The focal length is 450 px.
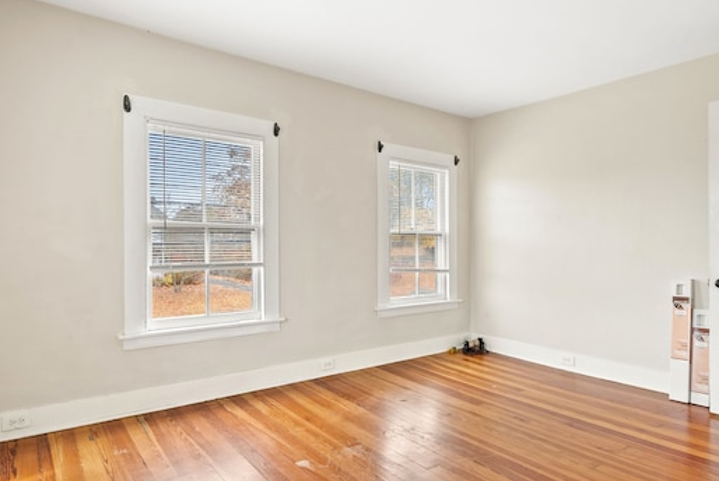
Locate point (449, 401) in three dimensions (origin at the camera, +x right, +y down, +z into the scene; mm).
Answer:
(708, 1281, 3576)

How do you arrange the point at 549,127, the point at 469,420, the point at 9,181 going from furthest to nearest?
the point at 549,127
the point at 469,420
the point at 9,181

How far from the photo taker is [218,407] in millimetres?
3308

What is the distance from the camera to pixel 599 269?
4418 millimetres

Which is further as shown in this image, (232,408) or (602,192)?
(602,192)

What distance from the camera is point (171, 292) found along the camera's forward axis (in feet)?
10.8

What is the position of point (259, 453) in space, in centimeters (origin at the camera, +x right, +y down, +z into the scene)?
(-59, 126, 260)

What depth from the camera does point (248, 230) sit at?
3.69 meters

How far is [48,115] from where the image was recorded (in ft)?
9.22

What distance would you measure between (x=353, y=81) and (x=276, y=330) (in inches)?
94.9

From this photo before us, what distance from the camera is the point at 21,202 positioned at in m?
2.71

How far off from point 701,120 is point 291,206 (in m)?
3.43

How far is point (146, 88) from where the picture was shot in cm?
320

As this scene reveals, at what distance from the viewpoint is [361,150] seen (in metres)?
4.49

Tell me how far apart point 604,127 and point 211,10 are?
3.60 metres

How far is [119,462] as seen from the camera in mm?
2434

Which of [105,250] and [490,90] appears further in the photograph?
[490,90]

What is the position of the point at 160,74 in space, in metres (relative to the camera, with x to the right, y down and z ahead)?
(-1.47, -1.21, 3.26)

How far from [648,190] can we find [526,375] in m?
1.98

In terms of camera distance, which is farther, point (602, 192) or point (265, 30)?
point (602, 192)

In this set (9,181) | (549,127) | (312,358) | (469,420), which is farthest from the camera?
(549,127)

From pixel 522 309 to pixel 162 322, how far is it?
3.69 metres

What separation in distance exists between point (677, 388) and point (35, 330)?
4.75m
